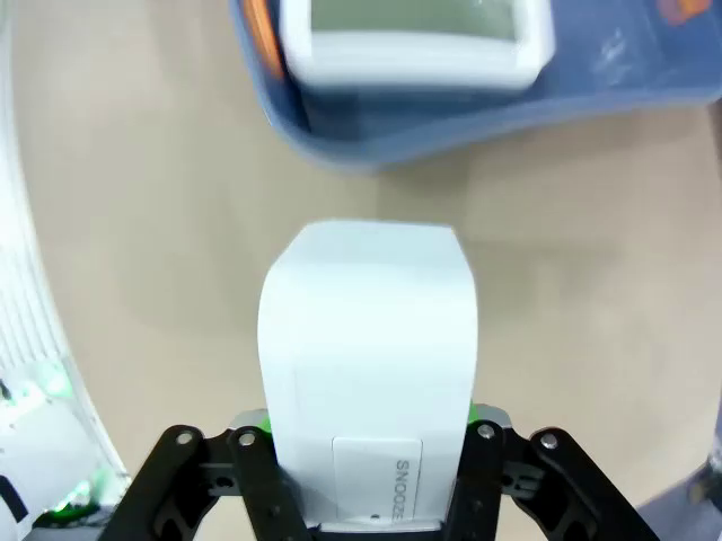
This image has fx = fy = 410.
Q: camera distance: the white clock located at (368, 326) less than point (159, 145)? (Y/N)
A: Y.
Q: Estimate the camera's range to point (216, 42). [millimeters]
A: 249 mm.
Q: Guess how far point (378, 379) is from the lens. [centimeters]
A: 8.5 cm, roughly.
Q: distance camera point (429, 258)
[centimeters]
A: 9.5 cm from the camera.
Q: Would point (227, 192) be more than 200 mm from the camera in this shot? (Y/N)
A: Y.
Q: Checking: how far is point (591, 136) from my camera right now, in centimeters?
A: Estimated at 26.5 cm.
